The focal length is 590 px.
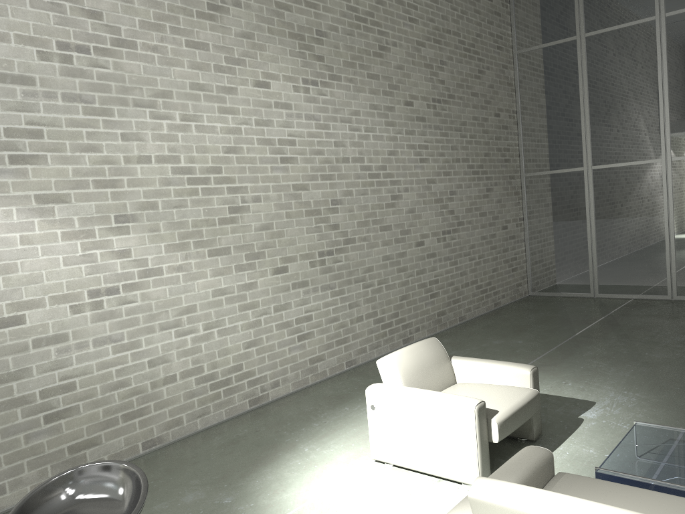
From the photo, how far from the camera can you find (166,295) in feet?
15.6

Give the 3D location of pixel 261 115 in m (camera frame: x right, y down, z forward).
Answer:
(-0.76, -1.32, 5.52)

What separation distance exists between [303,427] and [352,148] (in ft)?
10.2

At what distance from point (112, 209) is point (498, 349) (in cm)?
439

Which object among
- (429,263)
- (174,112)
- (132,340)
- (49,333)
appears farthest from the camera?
(429,263)

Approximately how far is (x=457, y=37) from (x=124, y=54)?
17.1 ft

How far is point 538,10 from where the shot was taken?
930 cm

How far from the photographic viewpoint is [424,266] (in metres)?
7.58

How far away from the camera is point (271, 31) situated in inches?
222

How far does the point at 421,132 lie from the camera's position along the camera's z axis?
7.56 m

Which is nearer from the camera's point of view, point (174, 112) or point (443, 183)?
point (174, 112)

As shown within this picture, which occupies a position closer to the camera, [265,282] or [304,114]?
[265,282]

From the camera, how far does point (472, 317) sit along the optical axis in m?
8.50

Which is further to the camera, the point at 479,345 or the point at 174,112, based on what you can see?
the point at 479,345

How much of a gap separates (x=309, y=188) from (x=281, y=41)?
1.44 metres

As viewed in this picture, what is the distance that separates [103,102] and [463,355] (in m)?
4.42

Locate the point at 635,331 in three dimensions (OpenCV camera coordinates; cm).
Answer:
(343, 87, 696)

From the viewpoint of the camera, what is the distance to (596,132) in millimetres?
8963

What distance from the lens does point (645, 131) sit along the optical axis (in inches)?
336

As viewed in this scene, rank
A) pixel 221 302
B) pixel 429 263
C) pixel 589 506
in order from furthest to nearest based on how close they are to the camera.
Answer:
pixel 429 263, pixel 221 302, pixel 589 506

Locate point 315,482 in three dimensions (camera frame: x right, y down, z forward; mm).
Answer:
(-175, 1459, 3833)

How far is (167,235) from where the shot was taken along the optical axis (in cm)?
475

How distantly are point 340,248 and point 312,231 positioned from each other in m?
0.46
